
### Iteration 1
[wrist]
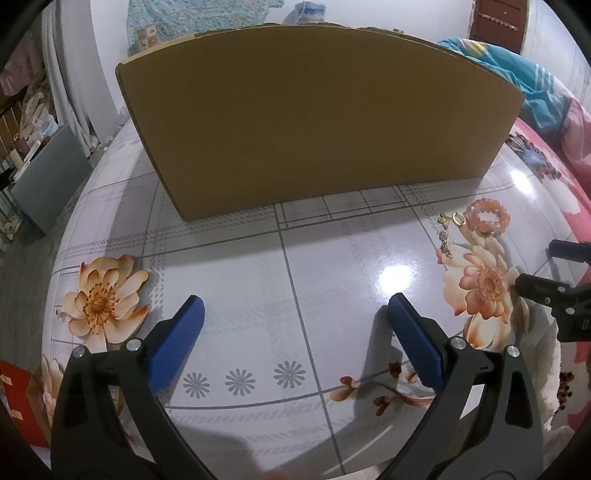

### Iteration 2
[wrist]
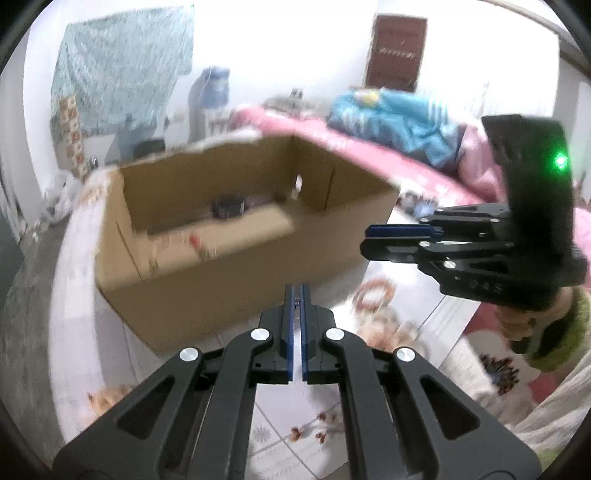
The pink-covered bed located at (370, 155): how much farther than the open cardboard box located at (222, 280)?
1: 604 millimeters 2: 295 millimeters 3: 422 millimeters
3: 422 millimeters
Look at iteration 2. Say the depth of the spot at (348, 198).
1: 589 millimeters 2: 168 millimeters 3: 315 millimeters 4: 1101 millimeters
3: 315 millimeters
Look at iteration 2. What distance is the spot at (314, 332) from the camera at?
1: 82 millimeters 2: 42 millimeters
1: 82 millimeters
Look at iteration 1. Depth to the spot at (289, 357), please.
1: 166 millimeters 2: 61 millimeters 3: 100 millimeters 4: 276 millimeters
3: 100 millimeters
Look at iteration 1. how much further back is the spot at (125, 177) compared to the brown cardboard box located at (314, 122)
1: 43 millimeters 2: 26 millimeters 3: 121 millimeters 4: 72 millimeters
4: 72 millimeters
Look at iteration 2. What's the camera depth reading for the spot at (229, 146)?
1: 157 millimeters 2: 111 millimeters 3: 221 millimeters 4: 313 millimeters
4: 313 millimeters
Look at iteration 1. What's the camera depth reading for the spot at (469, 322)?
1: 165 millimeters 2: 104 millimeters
2: 104 millimeters
